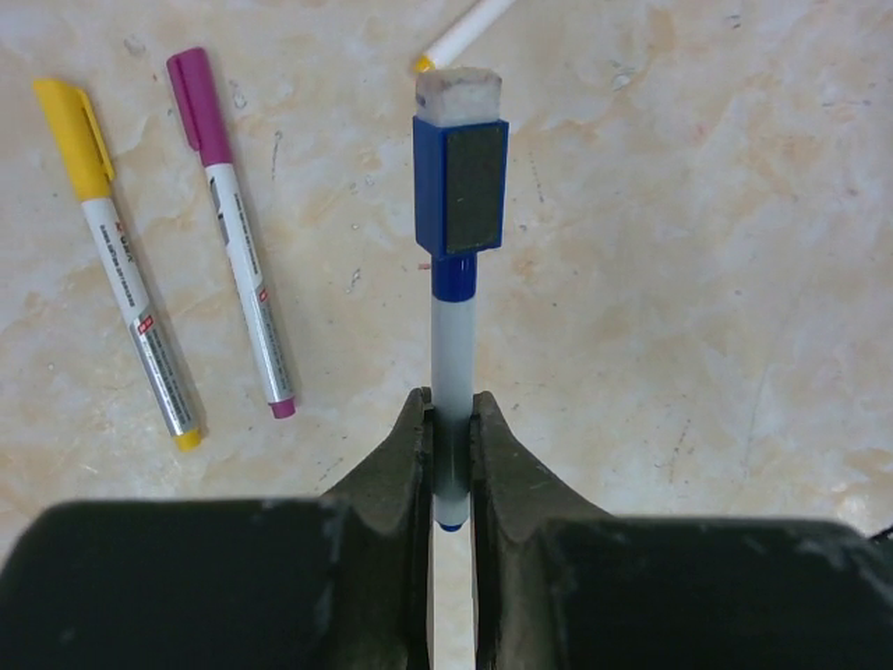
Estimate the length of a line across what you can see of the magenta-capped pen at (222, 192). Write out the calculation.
Physical span ≈ 13.8 cm
Edge pixels: (184, 52), (284, 417)
Apparent span = √((284 − 184)² + (417 − 52)²) = 378 px
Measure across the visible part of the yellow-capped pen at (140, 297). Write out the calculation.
Physical span ≈ 13.9 cm
Edge pixels: (56, 80), (198, 444)
Apparent span = √((198 − 56)² + (444 − 80)²) = 391 px
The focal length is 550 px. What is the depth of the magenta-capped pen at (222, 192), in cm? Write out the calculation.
Distance = focal length × physical span / apparent span = 550 × 13.8 / 378 = 20.1 cm
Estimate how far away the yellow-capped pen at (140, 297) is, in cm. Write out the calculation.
Distance = focal length × physical span / apparent span = 550 × 13.9 / 391 = 19.6 cm
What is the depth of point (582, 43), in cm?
22.4
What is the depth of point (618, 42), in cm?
22.6
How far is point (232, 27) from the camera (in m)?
0.201
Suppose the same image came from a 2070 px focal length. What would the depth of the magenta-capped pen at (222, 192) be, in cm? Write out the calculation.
Distance = focal length × physical span / apparent span = 2070 × 13.8 / 378 = 75.6 cm
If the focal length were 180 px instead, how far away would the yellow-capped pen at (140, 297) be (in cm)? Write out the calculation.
Distance = focal length × physical span / apparent span = 180 × 13.9 / 391 = 6.4 cm
